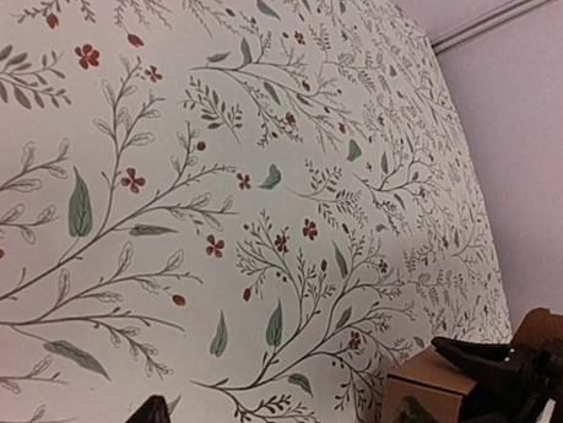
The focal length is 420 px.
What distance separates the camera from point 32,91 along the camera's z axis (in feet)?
0.60

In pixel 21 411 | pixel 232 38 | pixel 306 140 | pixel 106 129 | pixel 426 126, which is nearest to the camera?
pixel 21 411

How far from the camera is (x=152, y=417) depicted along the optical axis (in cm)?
8.1

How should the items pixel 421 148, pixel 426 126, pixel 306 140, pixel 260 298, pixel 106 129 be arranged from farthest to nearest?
pixel 426 126, pixel 421 148, pixel 306 140, pixel 260 298, pixel 106 129

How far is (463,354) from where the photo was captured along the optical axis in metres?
0.28

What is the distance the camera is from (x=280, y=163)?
312 millimetres

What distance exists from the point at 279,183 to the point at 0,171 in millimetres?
191

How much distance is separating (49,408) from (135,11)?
24.1 centimetres

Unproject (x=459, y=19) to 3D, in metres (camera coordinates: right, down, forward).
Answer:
(0.376, -0.405, 0.765)

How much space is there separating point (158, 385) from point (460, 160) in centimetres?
63.5

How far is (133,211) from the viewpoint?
0.696ft

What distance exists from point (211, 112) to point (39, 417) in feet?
0.69

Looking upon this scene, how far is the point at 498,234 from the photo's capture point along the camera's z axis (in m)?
0.75

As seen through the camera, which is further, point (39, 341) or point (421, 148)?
point (421, 148)

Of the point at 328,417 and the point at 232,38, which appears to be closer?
the point at 328,417

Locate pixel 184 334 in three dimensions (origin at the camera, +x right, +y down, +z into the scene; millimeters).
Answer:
(-52, 66, 214)

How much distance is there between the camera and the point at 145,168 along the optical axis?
0.736ft

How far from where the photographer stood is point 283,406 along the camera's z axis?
0.25 metres

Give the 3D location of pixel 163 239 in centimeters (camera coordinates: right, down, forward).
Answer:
(-6.4, 1.5, 22.2)

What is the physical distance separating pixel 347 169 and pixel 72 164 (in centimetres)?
25.2

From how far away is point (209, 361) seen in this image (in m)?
0.22

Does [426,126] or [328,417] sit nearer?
[328,417]

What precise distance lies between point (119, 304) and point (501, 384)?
24.4 centimetres
